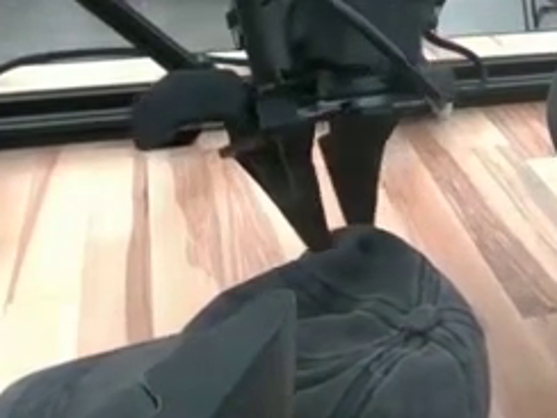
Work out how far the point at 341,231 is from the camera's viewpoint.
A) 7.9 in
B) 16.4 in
B

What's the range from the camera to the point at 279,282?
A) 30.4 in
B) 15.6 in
B

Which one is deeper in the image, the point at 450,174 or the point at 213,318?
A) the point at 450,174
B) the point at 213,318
A

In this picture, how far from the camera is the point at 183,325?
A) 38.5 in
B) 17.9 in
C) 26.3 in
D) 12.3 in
B

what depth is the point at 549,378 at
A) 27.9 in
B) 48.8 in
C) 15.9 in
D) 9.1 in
C

